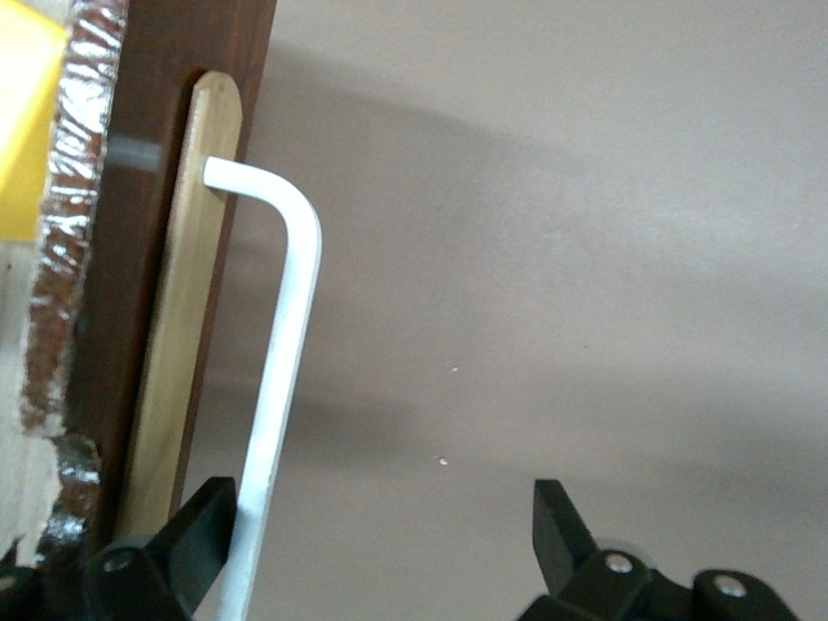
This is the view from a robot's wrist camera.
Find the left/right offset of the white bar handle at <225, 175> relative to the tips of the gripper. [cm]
4.1 to the left
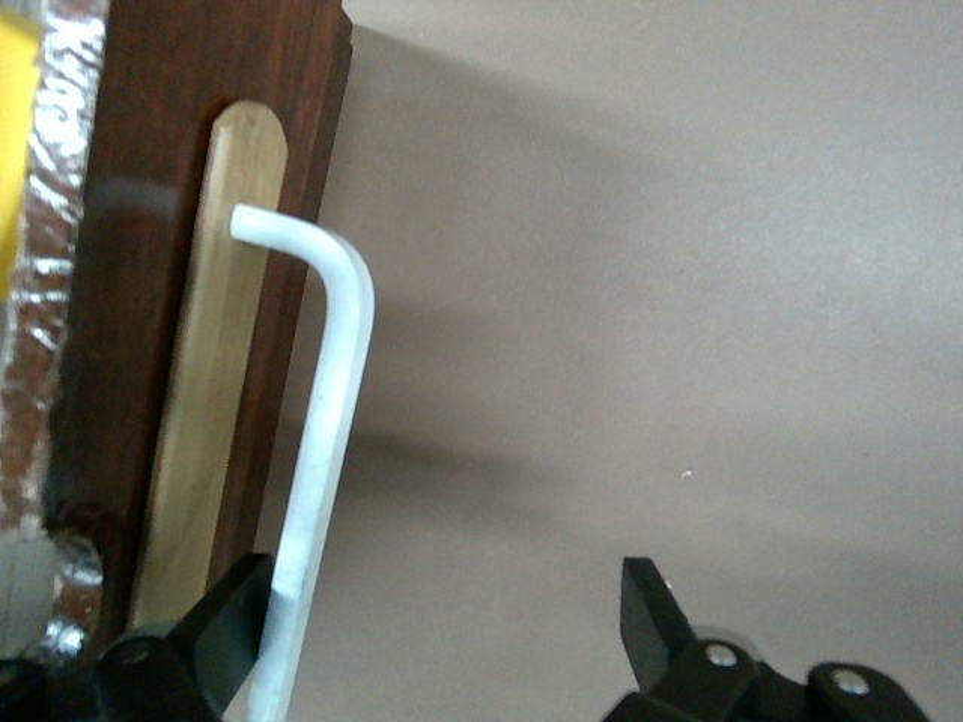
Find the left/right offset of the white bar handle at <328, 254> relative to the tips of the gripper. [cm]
2.4 to the left
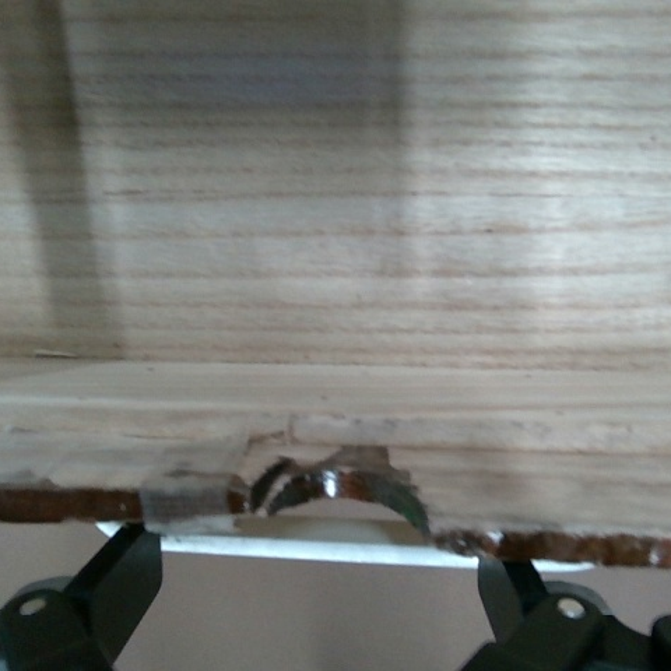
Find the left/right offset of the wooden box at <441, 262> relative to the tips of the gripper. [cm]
3.7 to the right
